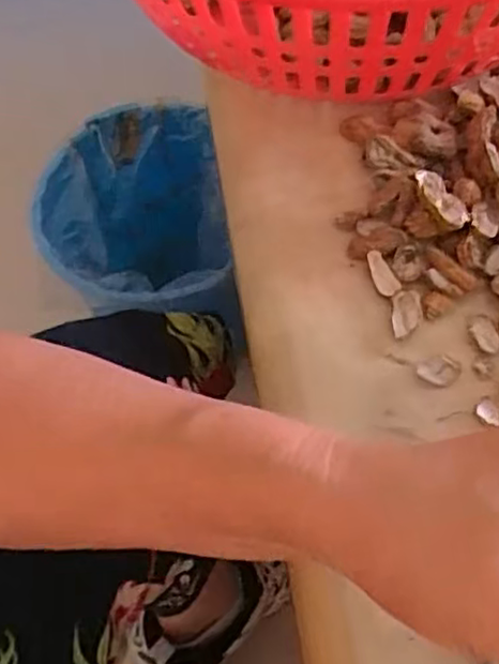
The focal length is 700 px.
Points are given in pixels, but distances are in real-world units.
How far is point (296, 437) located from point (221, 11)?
0.178m

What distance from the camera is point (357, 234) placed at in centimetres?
33.8

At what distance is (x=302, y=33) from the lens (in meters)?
0.287

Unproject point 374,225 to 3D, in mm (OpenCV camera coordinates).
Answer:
(61, -53, 336)

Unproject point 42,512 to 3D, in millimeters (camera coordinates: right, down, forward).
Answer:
(-74, 64, 263)

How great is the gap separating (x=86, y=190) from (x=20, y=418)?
0.507m

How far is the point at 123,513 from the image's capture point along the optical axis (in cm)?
24.8

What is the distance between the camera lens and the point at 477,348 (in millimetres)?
309

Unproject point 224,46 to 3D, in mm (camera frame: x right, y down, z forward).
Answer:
(-12, -135, 321)

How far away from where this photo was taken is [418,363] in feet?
1.009

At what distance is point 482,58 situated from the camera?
12.87 inches

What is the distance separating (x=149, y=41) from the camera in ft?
4.060

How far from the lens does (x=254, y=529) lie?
0.233 metres

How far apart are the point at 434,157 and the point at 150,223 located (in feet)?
1.557

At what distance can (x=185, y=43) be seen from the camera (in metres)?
0.350

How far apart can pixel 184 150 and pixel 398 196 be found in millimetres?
458
